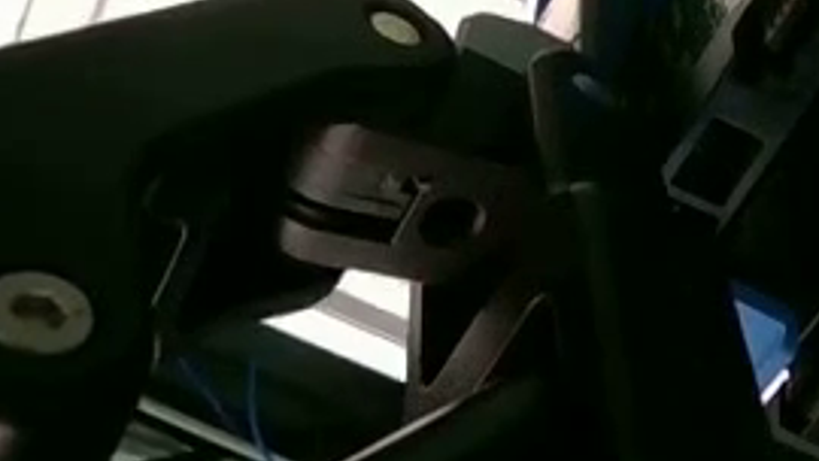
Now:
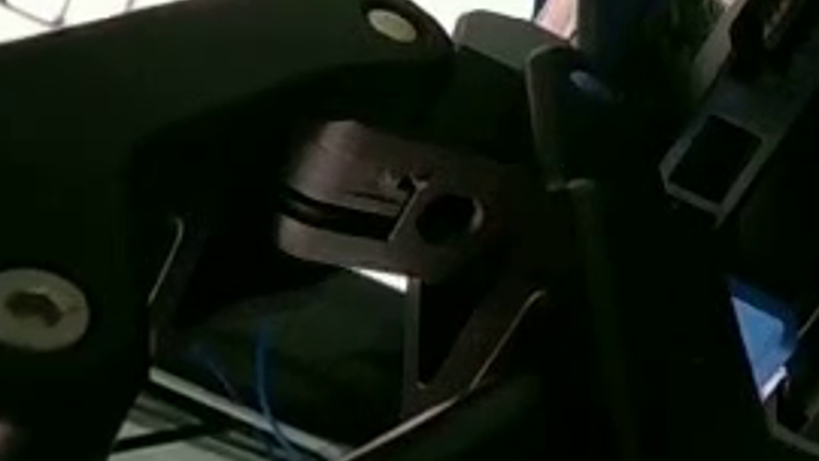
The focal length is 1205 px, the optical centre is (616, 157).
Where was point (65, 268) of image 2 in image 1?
on the gripper
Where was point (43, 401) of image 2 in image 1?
on the gripper
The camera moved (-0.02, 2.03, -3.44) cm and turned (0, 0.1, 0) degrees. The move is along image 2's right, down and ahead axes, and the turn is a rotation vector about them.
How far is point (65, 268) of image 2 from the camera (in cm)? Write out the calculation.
Match in image 1: it moves with the camera, so can't triangulate
Estimated depth ≈ 7.3 cm
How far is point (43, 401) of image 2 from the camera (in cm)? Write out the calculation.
Match in image 1: it moves with the camera, so can't triangulate
Estimated depth ≈ 6.5 cm
